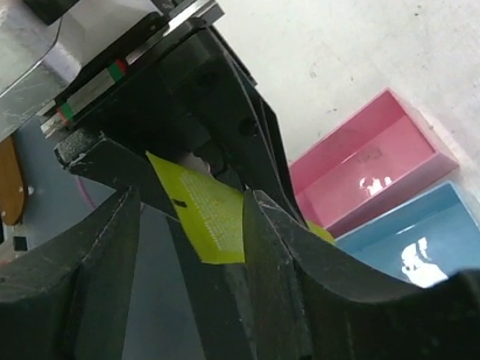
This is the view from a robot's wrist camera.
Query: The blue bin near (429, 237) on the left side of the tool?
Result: no
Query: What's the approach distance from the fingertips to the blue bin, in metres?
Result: 0.123 metres
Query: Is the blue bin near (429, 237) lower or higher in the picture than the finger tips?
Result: lower
